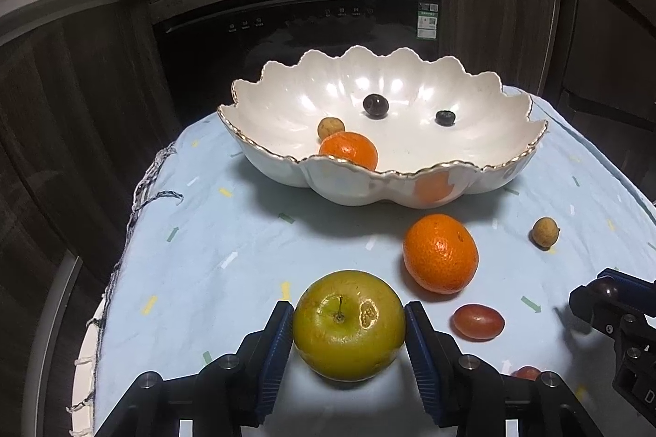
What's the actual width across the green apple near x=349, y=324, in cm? about 4.3 centimetres
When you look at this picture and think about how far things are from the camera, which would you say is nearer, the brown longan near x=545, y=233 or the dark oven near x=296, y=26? the brown longan
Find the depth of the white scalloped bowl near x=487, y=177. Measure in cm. about 15.6 centimetres
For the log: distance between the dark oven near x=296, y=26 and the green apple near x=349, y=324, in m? about 0.555 metres
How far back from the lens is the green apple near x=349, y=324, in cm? about 10.0 centimetres
